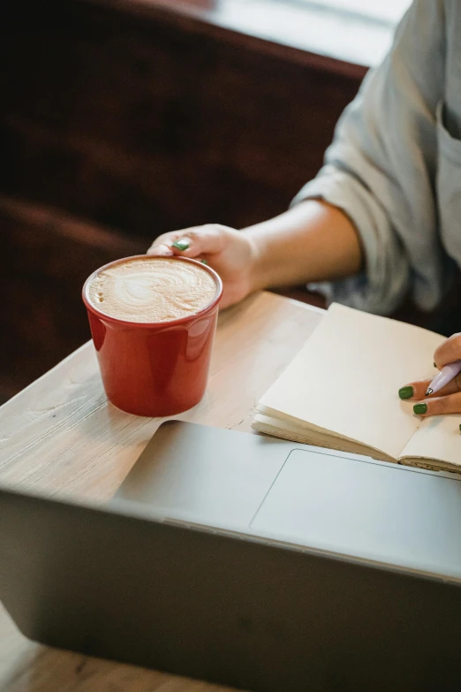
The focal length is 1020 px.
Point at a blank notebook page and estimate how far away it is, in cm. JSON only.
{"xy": [357, 379], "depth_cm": 75.3}
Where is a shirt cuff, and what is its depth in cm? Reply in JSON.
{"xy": [374, 242], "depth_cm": 96.2}
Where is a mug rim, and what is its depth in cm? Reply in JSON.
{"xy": [152, 323], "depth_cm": 65.1}
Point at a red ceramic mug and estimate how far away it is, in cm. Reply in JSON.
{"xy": [154, 354], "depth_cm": 66.9}
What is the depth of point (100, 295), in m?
0.682
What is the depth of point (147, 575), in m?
0.538
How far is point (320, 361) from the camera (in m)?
0.766
